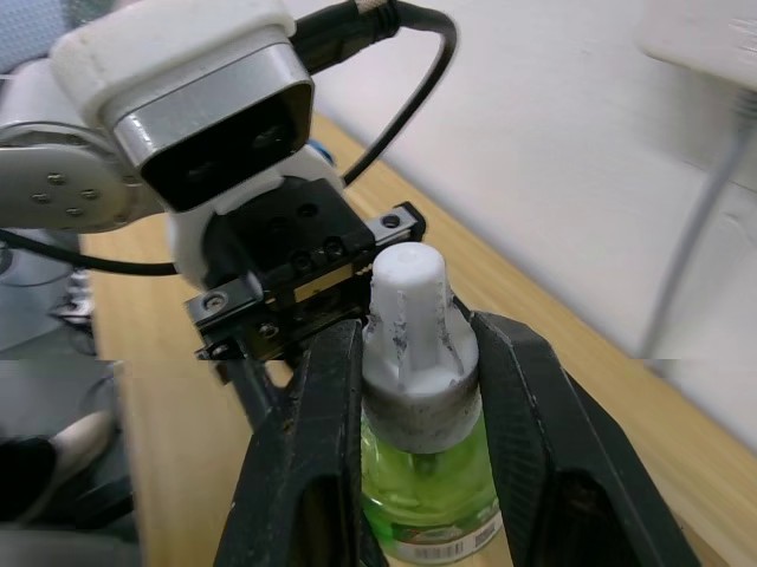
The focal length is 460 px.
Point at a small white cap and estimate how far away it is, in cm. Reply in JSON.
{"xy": [421, 398], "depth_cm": 8.5}
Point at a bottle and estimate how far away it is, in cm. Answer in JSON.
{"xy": [429, 495], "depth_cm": 9.9}
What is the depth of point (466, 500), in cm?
10.0
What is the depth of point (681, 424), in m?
0.274
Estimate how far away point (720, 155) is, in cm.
22.2
